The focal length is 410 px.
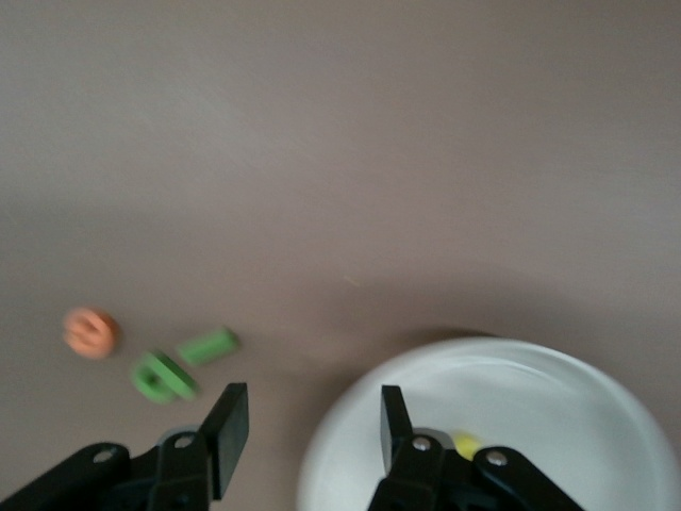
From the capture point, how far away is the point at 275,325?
24.3cm

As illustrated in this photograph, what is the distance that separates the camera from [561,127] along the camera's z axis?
0.224 metres

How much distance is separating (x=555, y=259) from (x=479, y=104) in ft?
0.316

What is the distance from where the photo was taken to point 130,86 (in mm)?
234

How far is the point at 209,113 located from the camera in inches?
9.19

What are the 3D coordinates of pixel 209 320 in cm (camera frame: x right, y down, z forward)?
(-8.0, 3.8, 24.5)

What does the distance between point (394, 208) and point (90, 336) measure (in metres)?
0.193

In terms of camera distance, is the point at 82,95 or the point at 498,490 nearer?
the point at 498,490

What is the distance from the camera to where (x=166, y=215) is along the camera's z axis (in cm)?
24.0

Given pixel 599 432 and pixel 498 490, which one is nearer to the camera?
pixel 498 490

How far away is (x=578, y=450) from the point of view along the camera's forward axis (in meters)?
0.233

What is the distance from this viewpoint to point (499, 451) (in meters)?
0.107

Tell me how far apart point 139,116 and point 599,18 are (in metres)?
0.259

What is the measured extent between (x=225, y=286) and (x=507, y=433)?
185 millimetres

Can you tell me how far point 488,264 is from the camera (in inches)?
9.19

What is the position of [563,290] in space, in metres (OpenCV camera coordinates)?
(0.125, 0.019, 0.233)

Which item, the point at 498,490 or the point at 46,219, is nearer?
the point at 498,490
